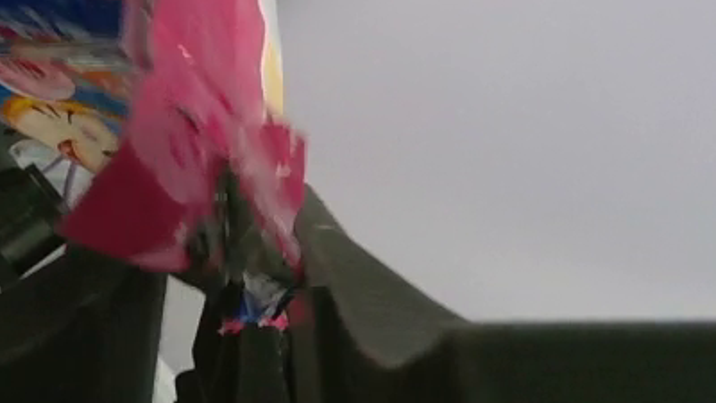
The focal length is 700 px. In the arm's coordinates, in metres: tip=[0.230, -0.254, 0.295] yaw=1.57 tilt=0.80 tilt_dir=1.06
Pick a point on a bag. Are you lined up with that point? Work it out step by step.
Bag: pixel (183, 119)
Spot straight below the gripper: above the picture
Gap right in the picture ≈ -0.005 m
Gap up in the picture ≈ 0.065 m (as if seen from straight overhead; perspective puts the point's pixel below the landing spot)
Picture right, in the arm's axes = (cos(yaw), sin(yaw)) = (cos(1.57), sin(1.57)) = (0.001, 1.000)
Picture up, in the arm's axes = (-sin(yaw), cos(yaw)) = (-1.000, 0.001)
Move = gap right * picture right + gap up * picture up = -0.005 * (0.001, 1.000) + 0.065 * (-1.000, 0.001) = (-0.065, -0.005) m
New position = tip + move = (0.230, -0.254) + (-0.065, -0.005) = (0.165, -0.259) m
Length of the move = sqrt((-0.065)^2 + (-0.005)^2) = 0.065 m
Lined up (within 0.02 m)? 0.065 >= 0.02, so no
